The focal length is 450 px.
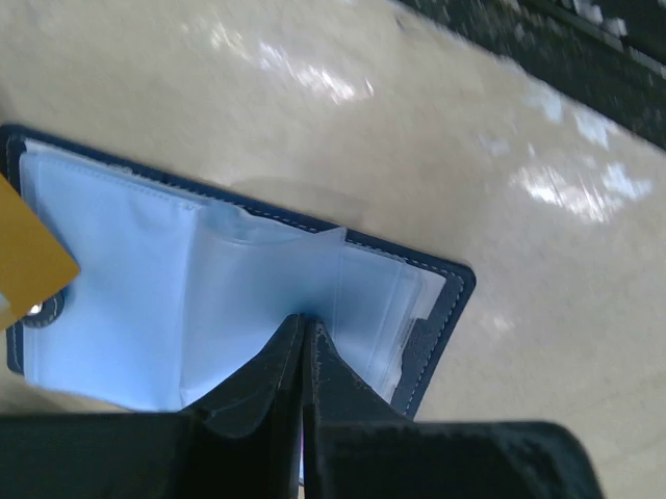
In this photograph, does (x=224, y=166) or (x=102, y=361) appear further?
(x=102, y=361)

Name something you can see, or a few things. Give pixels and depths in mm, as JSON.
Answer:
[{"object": "card holder", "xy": [224, 282], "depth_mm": 151}]

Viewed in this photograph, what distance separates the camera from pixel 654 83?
0.109 metres

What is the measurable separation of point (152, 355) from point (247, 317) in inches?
1.71

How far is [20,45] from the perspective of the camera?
13.3 centimetres

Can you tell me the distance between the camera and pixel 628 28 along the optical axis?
10.4cm

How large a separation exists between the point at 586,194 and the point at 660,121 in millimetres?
24

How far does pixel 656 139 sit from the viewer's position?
115 millimetres

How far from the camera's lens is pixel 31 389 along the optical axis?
0.195 metres

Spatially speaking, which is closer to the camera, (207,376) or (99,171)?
(99,171)

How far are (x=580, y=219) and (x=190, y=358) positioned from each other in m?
0.138

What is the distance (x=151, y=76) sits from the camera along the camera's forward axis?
131 millimetres

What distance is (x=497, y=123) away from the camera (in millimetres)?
120

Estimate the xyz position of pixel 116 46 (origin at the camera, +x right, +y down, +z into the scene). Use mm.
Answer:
(-63, -59, 129)

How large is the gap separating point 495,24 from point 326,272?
0.083 m

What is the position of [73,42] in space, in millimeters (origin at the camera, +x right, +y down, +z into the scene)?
(-77, -61, 130)

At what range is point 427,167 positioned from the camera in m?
0.128

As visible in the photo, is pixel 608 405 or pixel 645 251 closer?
pixel 645 251
